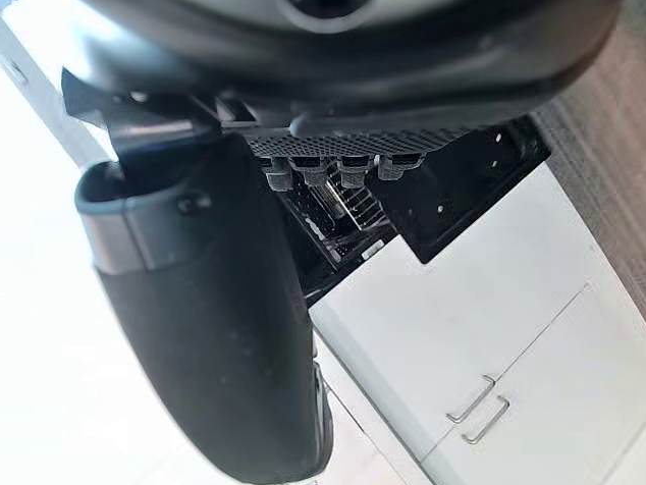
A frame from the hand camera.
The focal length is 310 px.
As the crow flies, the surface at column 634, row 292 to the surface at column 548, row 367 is 39.3 cm.
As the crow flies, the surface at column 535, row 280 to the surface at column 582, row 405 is 31.6 cm.
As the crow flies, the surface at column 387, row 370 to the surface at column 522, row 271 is 40.2 cm.
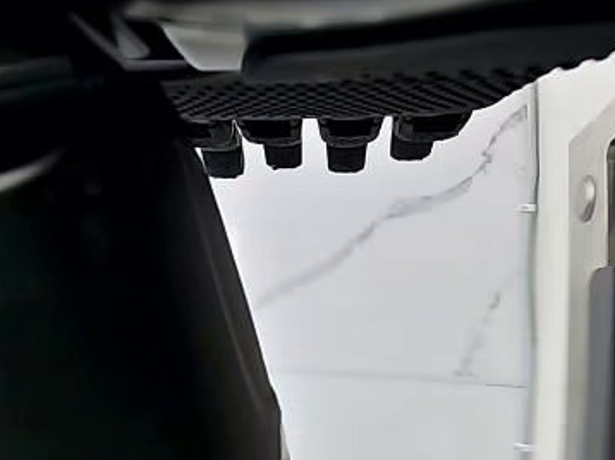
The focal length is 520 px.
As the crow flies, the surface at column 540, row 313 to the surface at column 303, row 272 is 21.4 cm.
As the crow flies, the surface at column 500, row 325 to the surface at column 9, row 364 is 45.9 cm.
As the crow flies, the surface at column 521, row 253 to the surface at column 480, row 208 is 5.3 cm.
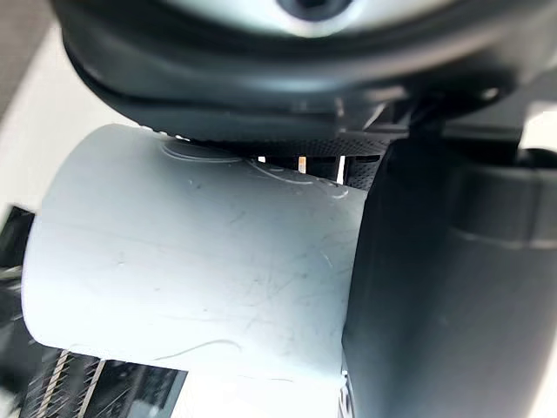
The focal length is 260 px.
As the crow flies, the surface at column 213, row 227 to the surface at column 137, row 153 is 3.0 cm.
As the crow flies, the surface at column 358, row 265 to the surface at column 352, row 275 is 0.4 cm.
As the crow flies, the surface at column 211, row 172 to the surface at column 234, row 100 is 2.8 cm.
